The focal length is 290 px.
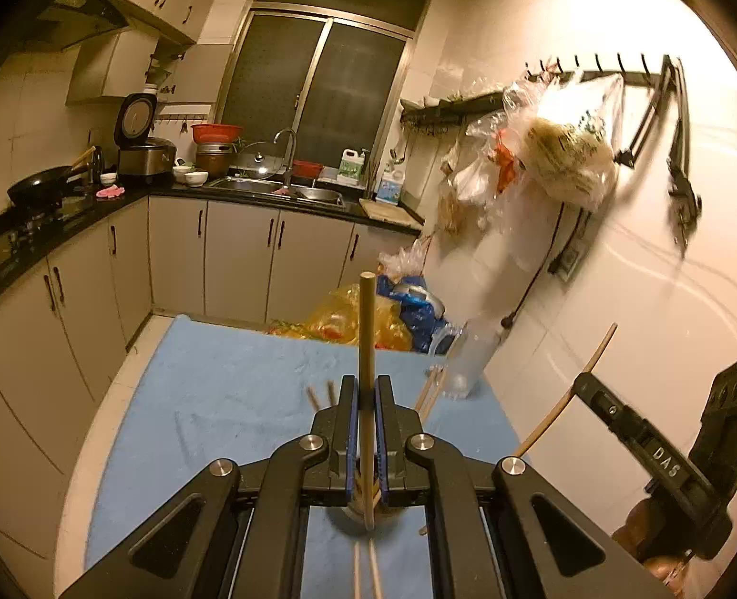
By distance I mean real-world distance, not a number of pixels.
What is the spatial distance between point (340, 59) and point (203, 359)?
192.9 cm

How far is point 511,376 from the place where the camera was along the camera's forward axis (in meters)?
0.725

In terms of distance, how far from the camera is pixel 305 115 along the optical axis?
1.596 metres

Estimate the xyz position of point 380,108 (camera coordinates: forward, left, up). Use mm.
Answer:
(1656, -79, 1278)

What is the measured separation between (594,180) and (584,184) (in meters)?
0.025

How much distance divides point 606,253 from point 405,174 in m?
1.434

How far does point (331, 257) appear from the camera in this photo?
1.463 metres

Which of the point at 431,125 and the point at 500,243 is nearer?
the point at 500,243

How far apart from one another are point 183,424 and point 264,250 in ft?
3.803

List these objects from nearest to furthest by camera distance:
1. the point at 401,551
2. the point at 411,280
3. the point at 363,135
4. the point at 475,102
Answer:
the point at 401,551
the point at 475,102
the point at 411,280
the point at 363,135

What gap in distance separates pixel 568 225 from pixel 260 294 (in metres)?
1.424

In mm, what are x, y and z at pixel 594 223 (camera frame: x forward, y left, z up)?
(511, -521, 180)

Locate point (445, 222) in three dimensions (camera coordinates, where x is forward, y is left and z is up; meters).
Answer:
(1.084, -0.296, 0.297)

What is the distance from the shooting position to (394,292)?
104.5 centimetres

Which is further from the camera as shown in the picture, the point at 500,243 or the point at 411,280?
the point at 411,280

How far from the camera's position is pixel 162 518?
0.133 feet

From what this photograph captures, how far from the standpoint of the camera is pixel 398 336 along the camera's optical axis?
0.947 meters

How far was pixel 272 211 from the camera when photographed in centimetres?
129.5

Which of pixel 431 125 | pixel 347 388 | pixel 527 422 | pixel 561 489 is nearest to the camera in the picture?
pixel 347 388

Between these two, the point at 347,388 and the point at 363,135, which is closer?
the point at 347,388

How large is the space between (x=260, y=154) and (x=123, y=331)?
52.05 inches

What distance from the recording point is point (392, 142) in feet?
5.441

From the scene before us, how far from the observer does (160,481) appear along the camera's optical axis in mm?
248
